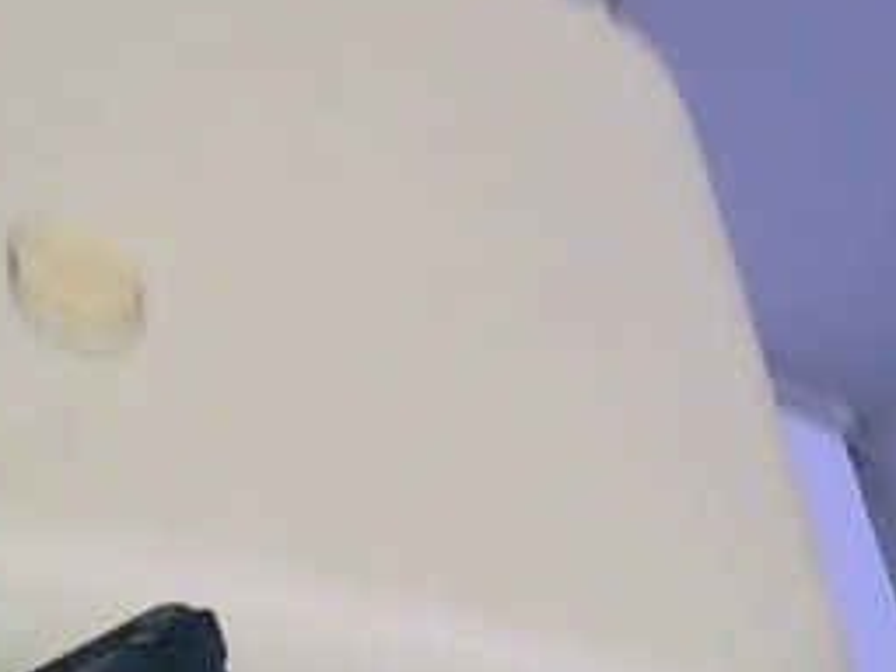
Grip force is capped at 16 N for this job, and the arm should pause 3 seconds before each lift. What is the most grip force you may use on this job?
You may use at most 16 N of grip force.
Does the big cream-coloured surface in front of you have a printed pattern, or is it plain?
It is plain, with no printed pattern.
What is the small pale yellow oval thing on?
It is on the large cream-coloured surface.
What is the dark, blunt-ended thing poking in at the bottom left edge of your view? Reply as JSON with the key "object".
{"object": "gripper finger"}
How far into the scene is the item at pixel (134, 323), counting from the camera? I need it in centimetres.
27 cm
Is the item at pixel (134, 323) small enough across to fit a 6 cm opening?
Yes
